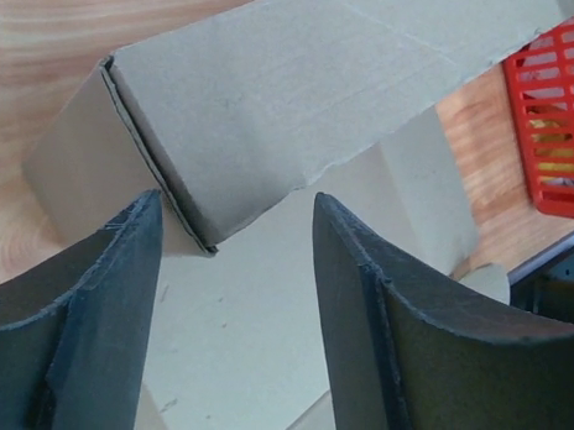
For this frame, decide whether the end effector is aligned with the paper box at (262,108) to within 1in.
yes
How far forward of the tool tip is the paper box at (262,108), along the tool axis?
2.9cm
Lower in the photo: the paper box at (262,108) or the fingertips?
the fingertips
